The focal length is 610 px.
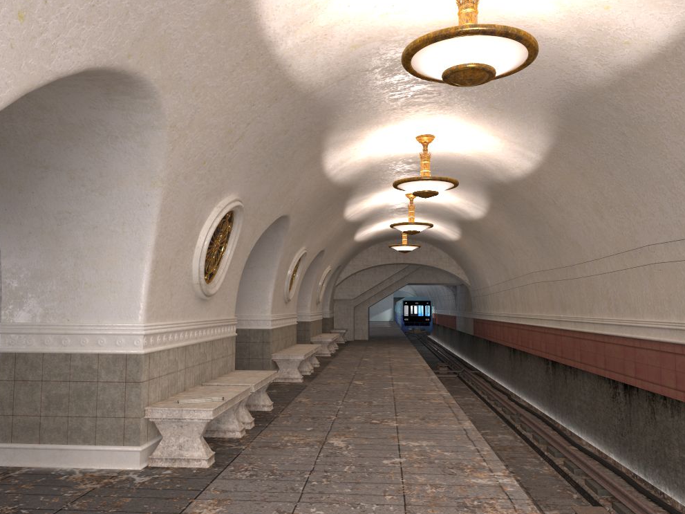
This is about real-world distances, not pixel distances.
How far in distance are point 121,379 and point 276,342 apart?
21.6 feet

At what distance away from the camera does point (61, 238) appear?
5320 millimetres

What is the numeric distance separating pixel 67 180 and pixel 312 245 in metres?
8.84

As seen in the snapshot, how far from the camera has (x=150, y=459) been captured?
5289mm

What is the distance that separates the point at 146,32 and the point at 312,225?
8.66 meters

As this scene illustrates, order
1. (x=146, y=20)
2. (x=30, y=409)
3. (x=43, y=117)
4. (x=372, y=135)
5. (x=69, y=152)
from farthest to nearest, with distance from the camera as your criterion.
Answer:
(x=372, y=135) > (x=30, y=409) > (x=69, y=152) > (x=43, y=117) > (x=146, y=20)

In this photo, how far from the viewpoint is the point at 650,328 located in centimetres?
807

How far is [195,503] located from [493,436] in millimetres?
8901

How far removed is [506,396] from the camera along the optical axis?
16676 millimetres

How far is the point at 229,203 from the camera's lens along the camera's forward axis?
6.69m

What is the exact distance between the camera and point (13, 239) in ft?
17.6

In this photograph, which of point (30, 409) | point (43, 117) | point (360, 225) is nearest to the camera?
point (43, 117)

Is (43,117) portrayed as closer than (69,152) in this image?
Yes

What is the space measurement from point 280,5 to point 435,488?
3813 millimetres

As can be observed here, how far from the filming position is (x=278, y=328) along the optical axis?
477 inches

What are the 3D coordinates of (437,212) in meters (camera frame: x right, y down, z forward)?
(2.56, -1.19, 16.45)

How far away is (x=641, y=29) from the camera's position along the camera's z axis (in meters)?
5.00

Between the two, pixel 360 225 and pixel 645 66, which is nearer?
pixel 645 66

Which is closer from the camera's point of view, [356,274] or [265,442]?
[265,442]

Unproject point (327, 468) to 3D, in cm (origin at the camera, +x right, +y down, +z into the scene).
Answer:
(-13, 181, 526)

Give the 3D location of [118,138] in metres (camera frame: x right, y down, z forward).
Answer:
(-1.73, -0.92, 4.73)

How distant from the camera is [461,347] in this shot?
94.4 feet

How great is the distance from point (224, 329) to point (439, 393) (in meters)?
3.83
